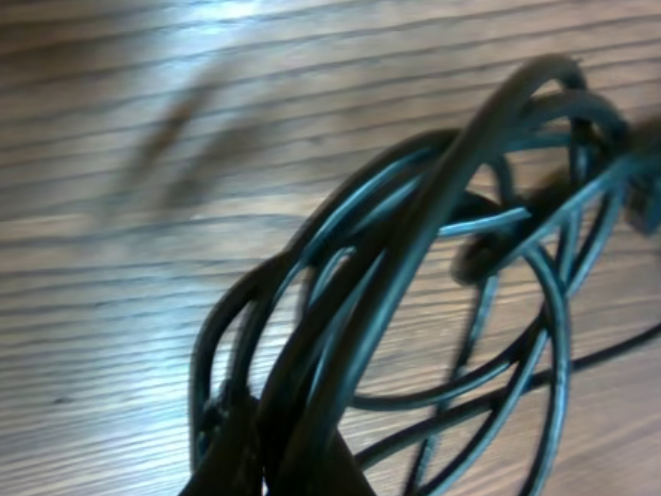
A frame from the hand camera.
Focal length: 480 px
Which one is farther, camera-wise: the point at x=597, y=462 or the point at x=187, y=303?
point at x=597, y=462
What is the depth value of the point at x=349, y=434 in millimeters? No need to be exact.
214
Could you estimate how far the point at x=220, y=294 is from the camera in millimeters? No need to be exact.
156
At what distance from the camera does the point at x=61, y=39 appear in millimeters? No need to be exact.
110
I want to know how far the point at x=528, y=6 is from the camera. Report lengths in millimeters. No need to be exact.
156
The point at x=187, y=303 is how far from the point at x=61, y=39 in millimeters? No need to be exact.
83
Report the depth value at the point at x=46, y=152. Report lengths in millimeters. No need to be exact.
118
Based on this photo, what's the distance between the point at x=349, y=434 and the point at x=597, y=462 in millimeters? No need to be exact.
190
